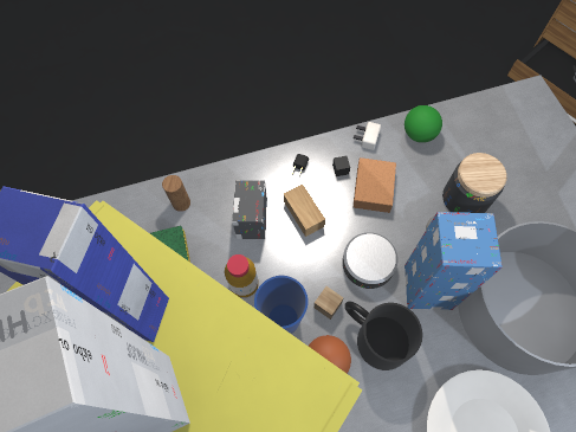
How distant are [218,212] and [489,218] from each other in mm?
438

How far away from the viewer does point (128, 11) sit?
2.113 meters

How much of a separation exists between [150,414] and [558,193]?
0.794 meters

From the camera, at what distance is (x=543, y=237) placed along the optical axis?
0.732 m

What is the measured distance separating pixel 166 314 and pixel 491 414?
0.512 metres

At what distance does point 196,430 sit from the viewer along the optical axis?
0.397 metres

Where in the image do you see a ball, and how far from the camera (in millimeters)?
[422,123], 835 millimeters

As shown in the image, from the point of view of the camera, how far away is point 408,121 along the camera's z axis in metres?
0.852

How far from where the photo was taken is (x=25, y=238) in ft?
0.840

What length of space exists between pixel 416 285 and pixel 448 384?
145 mm

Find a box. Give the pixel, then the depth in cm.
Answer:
[452,259], 57.8 cm

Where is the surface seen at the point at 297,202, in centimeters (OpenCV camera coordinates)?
(1.6, -2.2, 80.8)

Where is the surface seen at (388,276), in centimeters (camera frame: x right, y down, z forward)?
(15.4, 9.2, 75.2)

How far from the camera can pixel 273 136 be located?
6.025ft

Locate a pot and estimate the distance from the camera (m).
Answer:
(556, 294), 0.765 m

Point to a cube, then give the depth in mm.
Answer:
[328,302], 739 mm

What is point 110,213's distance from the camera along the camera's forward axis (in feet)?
1.563

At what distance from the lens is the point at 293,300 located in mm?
733
